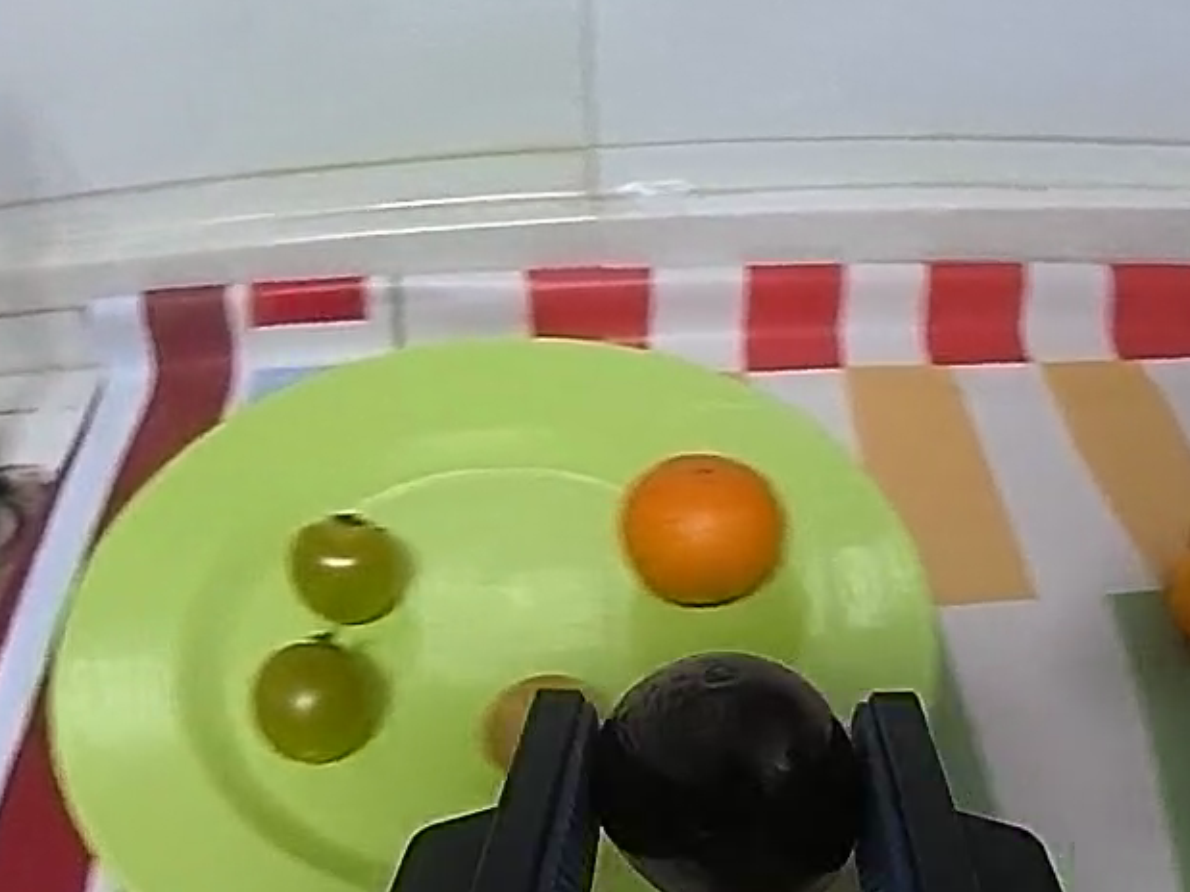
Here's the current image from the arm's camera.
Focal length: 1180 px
For my lab report, what is the width of the dark round fruit near <731, 781>? In mm, please. Leave out the unit. -> 26
Tell me: the dark round fruit near <731, 781> or the green plate, which is nearer the camera? -> dark round fruit
